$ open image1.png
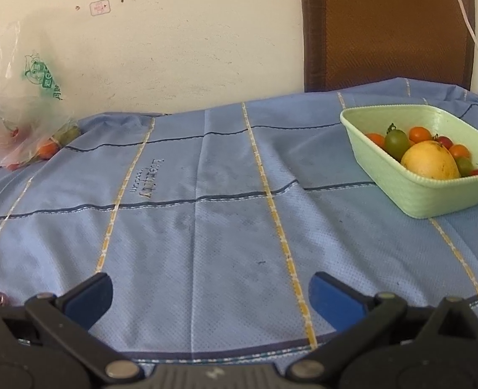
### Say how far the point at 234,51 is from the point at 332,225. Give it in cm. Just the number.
34.9

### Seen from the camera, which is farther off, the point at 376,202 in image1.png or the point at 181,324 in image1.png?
point at 376,202 in image1.png

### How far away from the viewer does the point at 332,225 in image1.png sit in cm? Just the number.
25.8

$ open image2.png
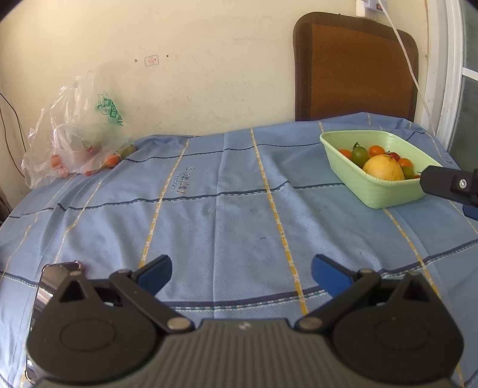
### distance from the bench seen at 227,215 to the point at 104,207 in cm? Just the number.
20.6

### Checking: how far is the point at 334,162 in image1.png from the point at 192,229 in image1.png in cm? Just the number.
18.4

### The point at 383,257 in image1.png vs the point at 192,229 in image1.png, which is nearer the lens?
point at 383,257 in image1.png

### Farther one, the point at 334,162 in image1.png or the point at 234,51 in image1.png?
point at 234,51 in image1.png

